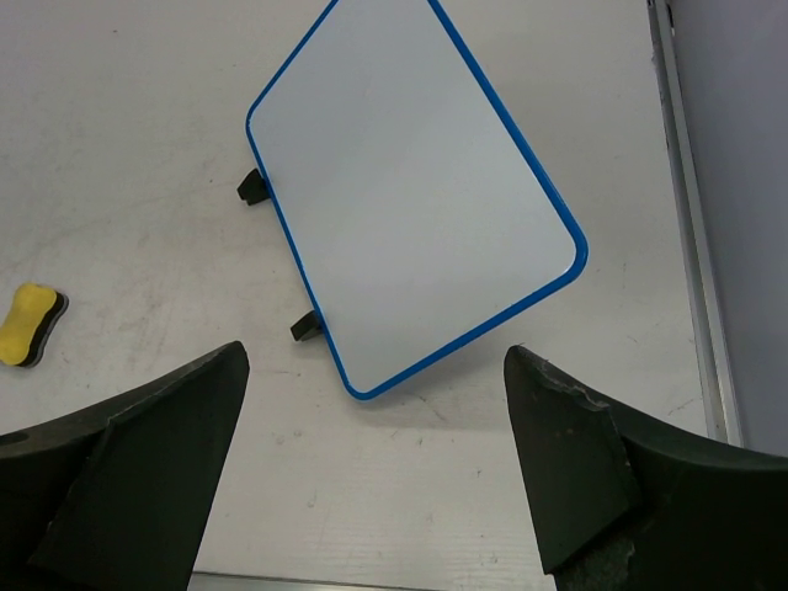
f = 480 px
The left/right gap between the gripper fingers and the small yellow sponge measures 31 cm left.
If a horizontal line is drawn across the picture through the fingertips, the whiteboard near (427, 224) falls above it.
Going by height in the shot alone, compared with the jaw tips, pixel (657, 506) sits lower.
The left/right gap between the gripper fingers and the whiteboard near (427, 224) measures 3 cm right.
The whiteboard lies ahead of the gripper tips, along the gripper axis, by 17 cm.
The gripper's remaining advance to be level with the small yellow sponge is 18 cm.
